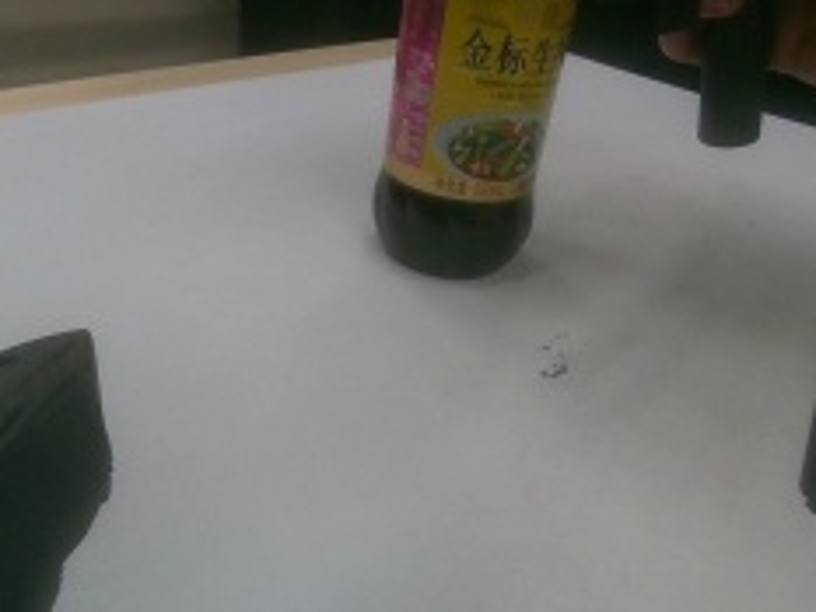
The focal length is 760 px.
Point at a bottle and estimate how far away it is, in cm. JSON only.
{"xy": [485, 26], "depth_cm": 24.8}
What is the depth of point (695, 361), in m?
0.277
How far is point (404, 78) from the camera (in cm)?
27.4
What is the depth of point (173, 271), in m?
0.286
